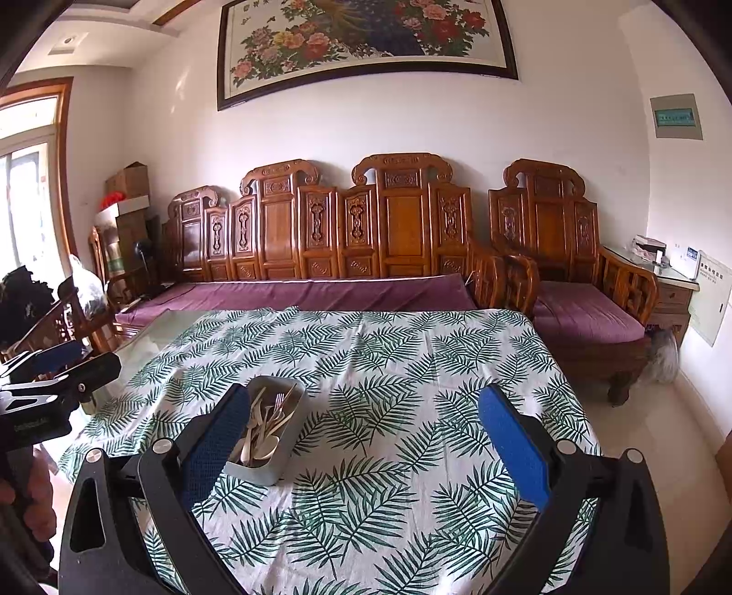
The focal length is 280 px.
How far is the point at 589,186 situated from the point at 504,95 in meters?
0.707

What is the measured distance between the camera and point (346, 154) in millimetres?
1364

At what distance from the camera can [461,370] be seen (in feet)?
1.902

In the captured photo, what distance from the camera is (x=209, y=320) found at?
34.96 inches

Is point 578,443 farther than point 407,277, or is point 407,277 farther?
point 407,277

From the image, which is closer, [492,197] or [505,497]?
[505,497]

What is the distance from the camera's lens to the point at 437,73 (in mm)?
1075

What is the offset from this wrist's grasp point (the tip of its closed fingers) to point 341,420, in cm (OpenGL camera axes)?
(-4.3, -16.4, -35.2)

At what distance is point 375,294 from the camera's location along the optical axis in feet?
4.120

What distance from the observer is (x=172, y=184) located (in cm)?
157.4

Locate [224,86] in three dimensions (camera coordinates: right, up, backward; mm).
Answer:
(-903, 1433, -1221)

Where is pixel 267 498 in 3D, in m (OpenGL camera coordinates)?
(-0.144, -0.282, -0.333)

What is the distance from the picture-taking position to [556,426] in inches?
15.56

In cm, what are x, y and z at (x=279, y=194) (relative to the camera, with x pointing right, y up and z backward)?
(-48.5, 65.4, -146.4)

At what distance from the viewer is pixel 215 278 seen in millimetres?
1657

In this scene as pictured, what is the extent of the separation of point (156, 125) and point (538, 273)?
8.644ft

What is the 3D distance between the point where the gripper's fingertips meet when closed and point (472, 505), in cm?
33.1

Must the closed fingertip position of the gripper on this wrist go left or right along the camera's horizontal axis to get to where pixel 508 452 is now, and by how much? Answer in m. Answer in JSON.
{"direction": "right", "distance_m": 0.052}

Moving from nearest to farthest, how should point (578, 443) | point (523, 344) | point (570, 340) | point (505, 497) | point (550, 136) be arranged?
point (505, 497) < point (578, 443) < point (523, 344) < point (570, 340) < point (550, 136)

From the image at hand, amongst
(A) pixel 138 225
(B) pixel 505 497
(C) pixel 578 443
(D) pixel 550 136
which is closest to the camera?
(B) pixel 505 497

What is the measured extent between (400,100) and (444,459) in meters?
1.562

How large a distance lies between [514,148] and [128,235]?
2.538 metres

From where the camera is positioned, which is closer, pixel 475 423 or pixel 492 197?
pixel 475 423

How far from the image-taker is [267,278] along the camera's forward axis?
1.593 m

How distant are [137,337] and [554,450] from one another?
3.829 feet

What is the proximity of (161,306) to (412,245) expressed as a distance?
146.0cm

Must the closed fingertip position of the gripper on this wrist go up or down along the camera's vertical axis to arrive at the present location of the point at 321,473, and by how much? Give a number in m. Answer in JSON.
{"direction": "down", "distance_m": 0.217}
